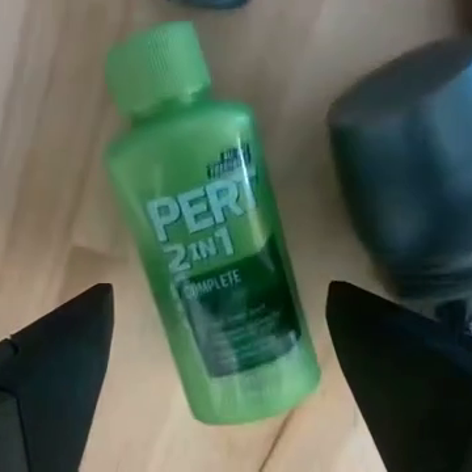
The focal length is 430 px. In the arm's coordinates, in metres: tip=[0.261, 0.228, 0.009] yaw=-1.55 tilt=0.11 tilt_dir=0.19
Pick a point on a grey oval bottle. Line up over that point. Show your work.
Grey oval bottle: at (460, 197)
Where the gripper would land: (231, 308)
Error right in the image ~ 0.044 m
Error up in the image ~ 0.032 m
Image right, in the arm's axes = (cos(yaw), sin(yaw)) = (cos(-1.55), sin(-1.55)) = (0.021, -1.000)
Image up, in the arm's axes = (-sin(yaw), cos(yaw)) = (1.000, 0.021)
Move = error right * image right + error up * image up = 0.044 * (0.021, -1.000) + 0.032 * (1.000, 0.021) = (0.033, -0.043) m
Target = tip + move = (0.261, 0.228) + (0.033, -0.043) = (0.294, 0.185) m
Length of the move = sqrt(0.033**2 + (-0.043)**2) = 0.054 m
Already lined up (within 0.02 m)? 0.054 >= 0.02, so no
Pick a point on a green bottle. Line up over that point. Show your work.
Green bottle: at (211, 264)
Where the gripper would land: (231, 308)
Error right in the image ~ -0.006 m
Error up in the image ~ 0.017 m
Image right, in the arm's axes = (cos(yaw), sin(yaw)) = (cos(-1.55), sin(-1.55)) = (0.021, -1.000)
Image up, in the arm's axes = (-sin(yaw), cos(yaw)) = (1.000, 0.021)
Move = error right * image right + error up * image up = -0.006 * (0.021, -1.000) + 0.017 * (1.000, 0.021) = (0.017, 0.006) m
Target = tip + move = (0.261, 0.228) + (0.017, 0.006) = (0.278, 0.234) m
Length of the move = sqrt(0.017**2 + 0.006**2) = 0.018 m
Already lined up (within 0.02 m)? 0.018 < 0.02, so yes
